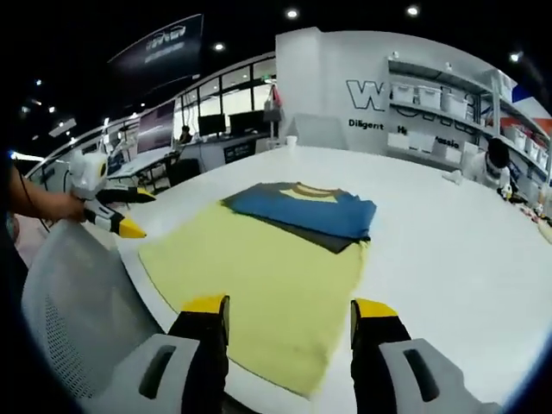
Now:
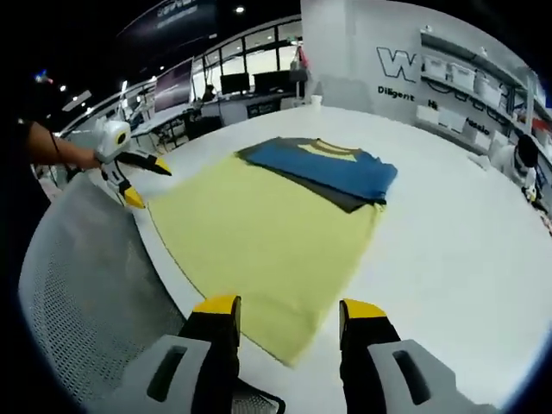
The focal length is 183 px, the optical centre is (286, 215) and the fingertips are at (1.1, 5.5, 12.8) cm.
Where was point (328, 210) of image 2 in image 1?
[316, 253]
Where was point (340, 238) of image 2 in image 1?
[332, 278]
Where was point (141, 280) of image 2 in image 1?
[131, 329]
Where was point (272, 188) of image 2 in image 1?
[259, 236]
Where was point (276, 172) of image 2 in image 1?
[262, 220]
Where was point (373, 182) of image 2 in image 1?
[356, 221]
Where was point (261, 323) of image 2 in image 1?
[274, 364]
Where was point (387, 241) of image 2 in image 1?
[376, 275]
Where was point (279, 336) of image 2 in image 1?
[293, 373]
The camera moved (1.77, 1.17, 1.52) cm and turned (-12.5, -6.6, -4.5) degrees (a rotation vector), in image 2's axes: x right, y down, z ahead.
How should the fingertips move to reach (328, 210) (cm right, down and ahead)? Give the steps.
Match in image 1: (316, 253)
Lens distortion: small
Corrected for the turn = (316, 253) rotated by (12.5, 6.6, 4.5) degrees = (336, 216)
Parallax in x = 336 − 328 = 8 px, too small to triangulate
Depth by eye ≈ 25.8 cm
Right of the camera = (x − centre x) × depth ÷ focal length = (328 − 286) × 25.8 ÷ 183 = 5.9 cm
Down from the camera = (y − centre y) × depth ÷ focal length = (210 − 215) × 25.8 ÷ 183 = -0.7 cm
Offset = (right, down, depth) − fingertips = (5.9, -0.7, 25.8) − (1.1, 5.5, 12.8) = (4.8, -6.2, 13.0) cm
Would closing now pinch that exact spot? no
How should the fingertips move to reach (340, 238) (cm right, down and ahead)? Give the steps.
Match in image 1: (332, 278)
Lens distortion: small
Corrected for the turn = (332, 278) rotated by (12.5, 6.6, 4.5) degrees = (349, 241)
Parallax in x = 349 − 340 = 9 px, too small to triangulate
Depth by eye ≈ 21.7 cm
Right of the camera ≈ 6.6 cm
Down from the camera ≈ 2.8 cm
Offset = (right, down, depth) − fingertips = (6.6, 2.8, 21.7) − (1.1, 5.5, 12.8) = (5.5, -2.7, 8.9) cm
Would closing now pinch that exact spot? no
